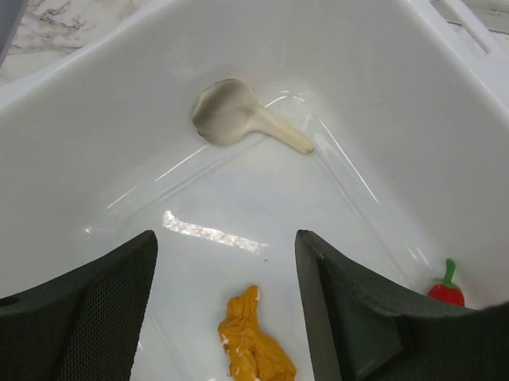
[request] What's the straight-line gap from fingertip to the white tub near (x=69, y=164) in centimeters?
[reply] 15.8 cm
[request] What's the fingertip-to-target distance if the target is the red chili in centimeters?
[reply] 19.6 cm
